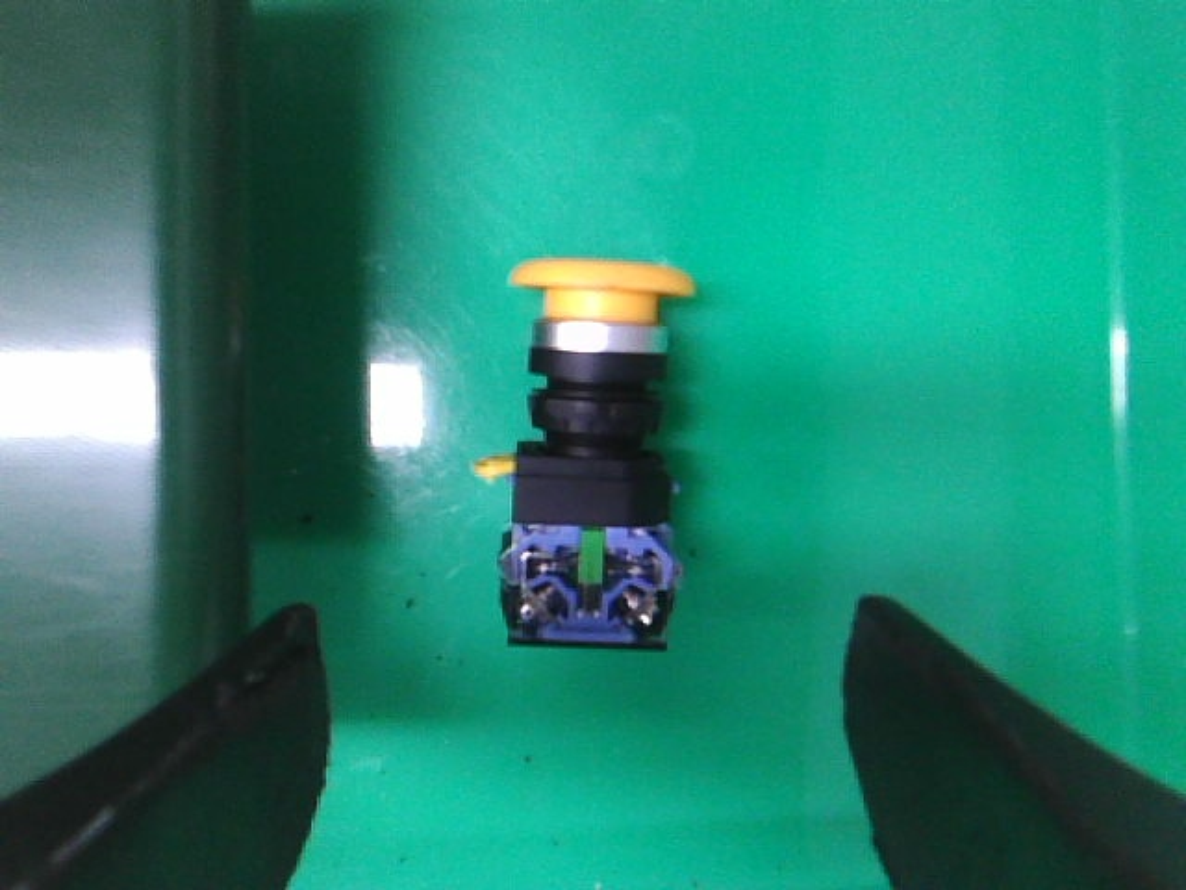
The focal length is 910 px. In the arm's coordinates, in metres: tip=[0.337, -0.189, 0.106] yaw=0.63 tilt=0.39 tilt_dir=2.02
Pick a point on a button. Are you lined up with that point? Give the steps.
Button: at (590, 486)
Going straight down, the gripper lands at: (582, 589)
Gap right in the picture ≈ 0.003 m
Gap up in the picture ≈ 0.020 m
Picture right, in the arm's axes = (cos(yaw), sin(yaw)) = (cos(0.63), sin(0.63)) = (0.808, 0.589)
Picture up, in the arm's axes = (-sin(yaw), cos(yaw)) = (-0.589, 0.808)
Move = gap right × picture right + gap up × picture up = 0.003 × (0.808, 0.589) + 0.020 × (-0.589, 0.808) = (-0.009, 0.018) m
New position = tip + move = (0.337, -0.189) + (-0.009, 0.018) = (0.328, -0.171) m
Distance to move = √((-0.009)² + 0.018²) = 0.02012 m
Lined up (within 0.02 m)? 0.02012 ≥ 0.02, so no
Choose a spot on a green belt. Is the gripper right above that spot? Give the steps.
Green belt: at (890, 279)
Going straight down, the gripper lands at: (582, 589)
Gap right in the picture ≈ 0.079 m
Gap up in the picture ≈ 0.068 m
Picture right, in the arm's axes = (cos(yaw), sin(yaw)) = (cos(0.63), sin(0.63)) = (0.808, 0.589)
Picture up, in the arm's axes = (-sin(yaw), cos(yaw)) = (-0.589, 0.808)
Move = gap right × picture right + gap up × picture up = 0.079 × (0.808, 0.589) + 0.068 × (-0.589, 0.808) = (0.024, 0.101) m
New position = tip + move = (0.337, -0.189) + (0.024, 0.101) = (0.361, -0.088) m
Distance to move = √(0.024² + 0.101²) = 0.104 m
Lined up (within 0.02 m)? 0.104 ≥ 0.02, so no
